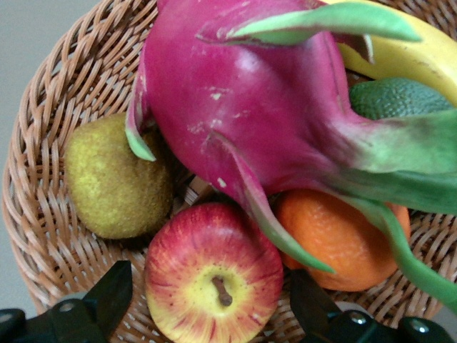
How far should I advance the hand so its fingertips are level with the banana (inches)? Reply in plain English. The banana: 0.7 inches.
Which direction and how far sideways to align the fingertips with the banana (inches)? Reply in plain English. 5.2 inches to the right, approximately.
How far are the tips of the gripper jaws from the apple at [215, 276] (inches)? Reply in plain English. roughly 1.6 inches
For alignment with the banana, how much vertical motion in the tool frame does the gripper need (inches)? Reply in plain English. Shift 5.2 inches up to line up.
